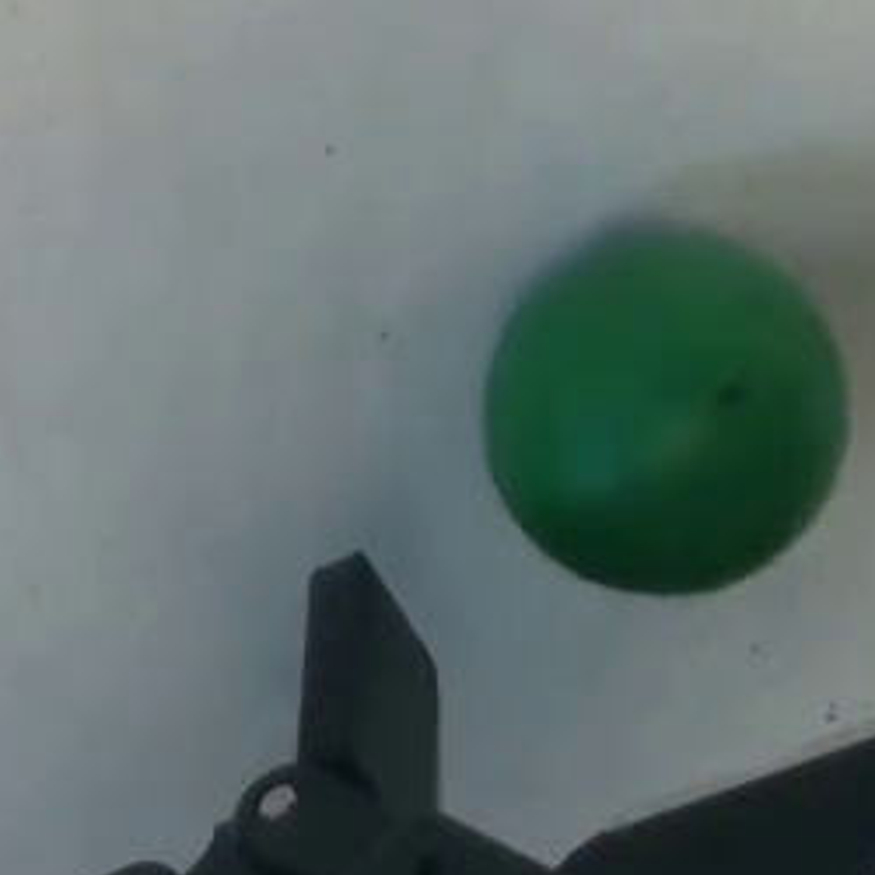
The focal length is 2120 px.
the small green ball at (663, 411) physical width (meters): 0.043
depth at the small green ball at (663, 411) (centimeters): 23.8
